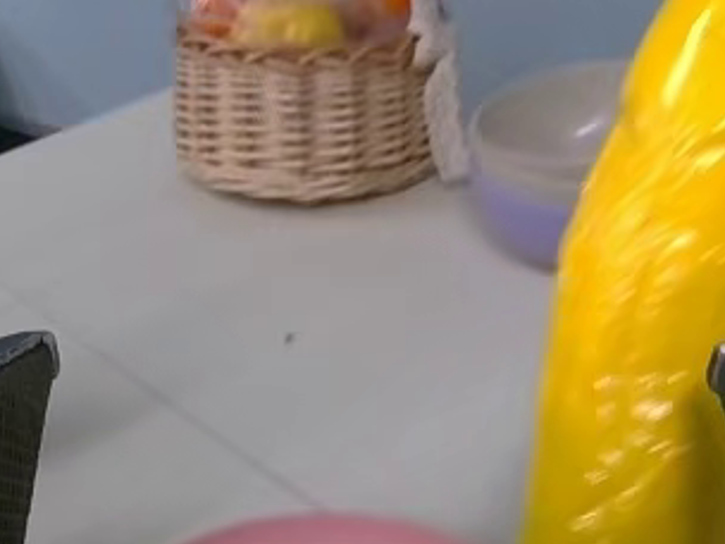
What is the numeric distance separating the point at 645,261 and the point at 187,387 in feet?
1.265

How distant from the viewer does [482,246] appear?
1.878ft

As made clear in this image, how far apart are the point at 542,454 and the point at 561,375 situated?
0.010m

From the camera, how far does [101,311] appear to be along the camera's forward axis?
1.795 ft

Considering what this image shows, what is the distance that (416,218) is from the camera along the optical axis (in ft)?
2.000

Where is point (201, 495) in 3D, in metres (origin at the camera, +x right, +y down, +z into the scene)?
(-0.072, 0.099, 0.410)

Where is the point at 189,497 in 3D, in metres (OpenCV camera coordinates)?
(-0.077, 0.100, 0.409)

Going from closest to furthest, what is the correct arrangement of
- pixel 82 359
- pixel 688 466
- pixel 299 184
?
pixel 688 466
pixel 82 359
pixel 299 184

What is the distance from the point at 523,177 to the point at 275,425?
0.603 ft

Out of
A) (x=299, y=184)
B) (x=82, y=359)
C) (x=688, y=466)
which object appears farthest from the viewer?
(x=299, y=184)

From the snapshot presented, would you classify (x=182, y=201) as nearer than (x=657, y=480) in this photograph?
No

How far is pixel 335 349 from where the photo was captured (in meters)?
0.501

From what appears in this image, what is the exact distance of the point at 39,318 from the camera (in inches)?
21.50

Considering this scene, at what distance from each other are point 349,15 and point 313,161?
9.5 cm

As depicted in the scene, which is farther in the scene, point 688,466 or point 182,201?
point 182,201

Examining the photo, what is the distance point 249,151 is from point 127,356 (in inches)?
6.67

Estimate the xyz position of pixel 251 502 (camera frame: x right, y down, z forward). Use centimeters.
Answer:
(-4.8, 10.1, 40.5)

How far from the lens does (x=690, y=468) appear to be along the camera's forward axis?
0.116 m

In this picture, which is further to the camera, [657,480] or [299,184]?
[299,184]

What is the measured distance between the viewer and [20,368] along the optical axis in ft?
0.285

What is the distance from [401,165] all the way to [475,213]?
0.063m

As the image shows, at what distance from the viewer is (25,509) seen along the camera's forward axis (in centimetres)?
8.9

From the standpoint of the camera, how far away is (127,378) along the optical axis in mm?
487
